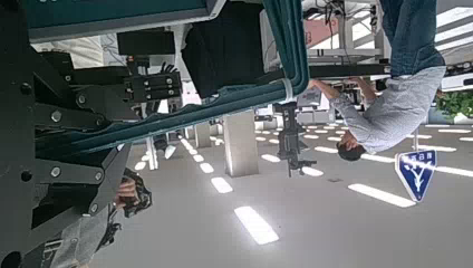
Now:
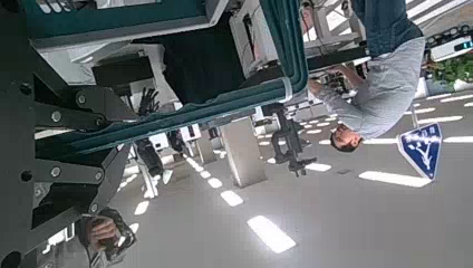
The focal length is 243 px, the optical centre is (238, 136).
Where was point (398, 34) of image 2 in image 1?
[423, 59]
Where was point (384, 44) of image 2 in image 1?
[407, 65]
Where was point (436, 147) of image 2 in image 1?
[429, 173]
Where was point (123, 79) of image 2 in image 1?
[144, 50]
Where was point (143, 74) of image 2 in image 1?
[165, 48]
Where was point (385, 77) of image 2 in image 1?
[400, 97]
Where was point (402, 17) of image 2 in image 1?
[430, 43]
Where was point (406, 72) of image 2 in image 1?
[421, 96]
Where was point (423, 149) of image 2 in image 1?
[417, 171]
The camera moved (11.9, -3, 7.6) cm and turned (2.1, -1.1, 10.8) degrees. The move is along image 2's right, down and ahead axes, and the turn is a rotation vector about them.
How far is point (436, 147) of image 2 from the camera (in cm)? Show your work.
Same point in image 1: (429, 173)
Lens distortion: small
Without the rotation = (429, 173) rotated by (-2.1, 1.1, -10.8) degrees = (442, 145)
Disparity in x = 442 - 436 = 6 px, too small to triangulate
Depth by eye ≈ 221.5 cm
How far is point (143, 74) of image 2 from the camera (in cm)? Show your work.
Same point in image 1: (165, 48)
Lens distortion: small
Without the rotation = (165, 48) rotated by (-2.1, 1.1, -10.8) degrees = (157, 73)
Disparity in x = 157 - 143 = 14 px
Pixels from centre = 157 - 238 = -81 px
Depth = (focal length * move right - pixels from centre * move ahead) / disparity = (243 * 11.9 - (-81) * 7.6) / 14 = (2891.7 - (-615.6)) / 14 = 3507.3 / 14 = 250.5 cm
